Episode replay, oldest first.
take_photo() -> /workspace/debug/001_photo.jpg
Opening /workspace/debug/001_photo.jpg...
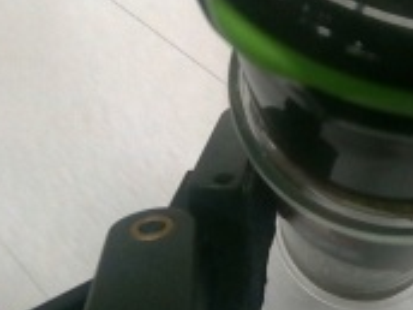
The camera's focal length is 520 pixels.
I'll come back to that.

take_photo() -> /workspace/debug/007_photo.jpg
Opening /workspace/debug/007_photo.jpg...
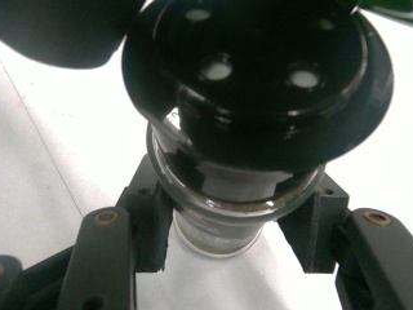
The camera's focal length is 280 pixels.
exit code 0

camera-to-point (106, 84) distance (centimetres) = 17.1
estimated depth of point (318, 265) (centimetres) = 7.5
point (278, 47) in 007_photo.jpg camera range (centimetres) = 4.3
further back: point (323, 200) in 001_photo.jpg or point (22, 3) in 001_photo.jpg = point (22, 3) in 001_photo.jpg
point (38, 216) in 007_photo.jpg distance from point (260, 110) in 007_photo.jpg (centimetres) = 13.5
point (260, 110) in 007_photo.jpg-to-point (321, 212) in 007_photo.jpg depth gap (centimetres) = 3.4
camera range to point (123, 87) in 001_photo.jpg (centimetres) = 21.4
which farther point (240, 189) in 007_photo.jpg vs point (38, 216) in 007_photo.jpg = point (38, 216) in 007_photo.jpg
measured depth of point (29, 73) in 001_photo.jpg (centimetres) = 22.9
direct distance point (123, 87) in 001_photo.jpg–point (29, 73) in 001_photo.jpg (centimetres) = 4.2
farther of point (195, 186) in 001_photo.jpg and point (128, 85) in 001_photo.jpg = point (128, 85) in 001_photo.jpg
